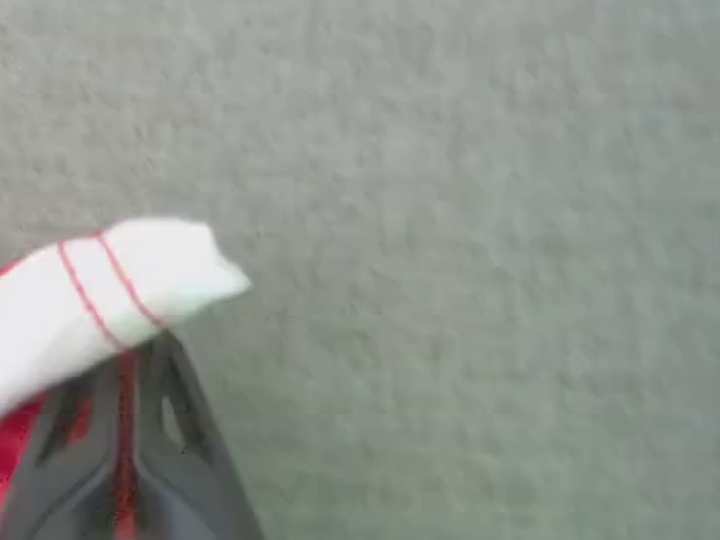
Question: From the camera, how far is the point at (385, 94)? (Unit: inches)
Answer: about 5 inches

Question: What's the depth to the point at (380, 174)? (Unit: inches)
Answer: about 5 inches

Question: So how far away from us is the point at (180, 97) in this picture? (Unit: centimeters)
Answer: about 13 centimeters

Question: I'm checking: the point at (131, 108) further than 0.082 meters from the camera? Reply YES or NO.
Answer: YES

